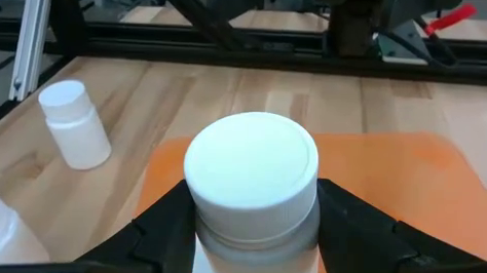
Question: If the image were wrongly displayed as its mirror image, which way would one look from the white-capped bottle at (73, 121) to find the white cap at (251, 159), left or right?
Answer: Left.

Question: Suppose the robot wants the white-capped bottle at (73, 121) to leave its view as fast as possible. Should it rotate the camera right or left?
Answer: Right.

